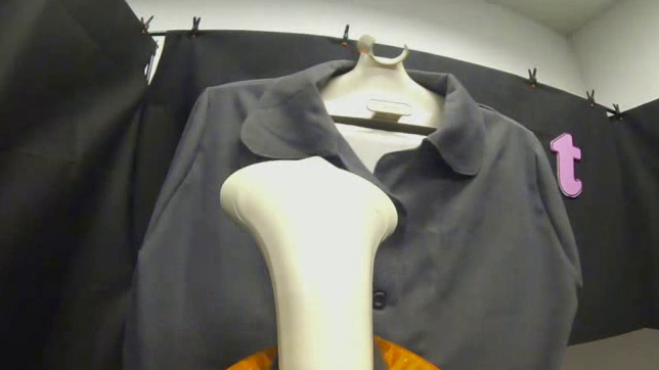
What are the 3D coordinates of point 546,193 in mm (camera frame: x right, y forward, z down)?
(249, 327, 7)

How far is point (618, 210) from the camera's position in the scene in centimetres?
106.8

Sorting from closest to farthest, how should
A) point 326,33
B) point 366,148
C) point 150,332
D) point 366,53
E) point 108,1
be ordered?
1. point 150,332
2. point 366,148
3. point 366,53
4. point 108,1
5. point 326,33

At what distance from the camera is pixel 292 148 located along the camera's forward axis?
30.4 cm

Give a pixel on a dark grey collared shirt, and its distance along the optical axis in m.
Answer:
(485, 252), 0.296 m

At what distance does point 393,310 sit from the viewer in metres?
0.26

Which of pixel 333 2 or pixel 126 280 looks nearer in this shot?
pixel 126 280

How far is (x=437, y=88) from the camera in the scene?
38.1 centimetres

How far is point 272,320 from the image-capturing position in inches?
9.84

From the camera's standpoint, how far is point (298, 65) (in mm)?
1116

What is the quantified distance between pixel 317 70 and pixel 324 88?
29 mm

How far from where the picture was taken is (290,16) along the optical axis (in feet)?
5.79

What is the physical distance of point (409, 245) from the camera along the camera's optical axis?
0.29 meters

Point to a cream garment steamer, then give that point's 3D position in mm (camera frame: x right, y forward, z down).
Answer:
(321, 315), at (-3, 111, 53)

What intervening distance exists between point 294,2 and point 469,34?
1174 millimetres

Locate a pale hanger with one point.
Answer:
[380,93]

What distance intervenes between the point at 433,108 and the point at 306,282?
0.32 meters

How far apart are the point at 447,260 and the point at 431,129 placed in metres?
0.16

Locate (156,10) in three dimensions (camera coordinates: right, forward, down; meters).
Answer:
(-1.117, 1.684, -1.325)

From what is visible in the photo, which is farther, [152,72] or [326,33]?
[326,33]
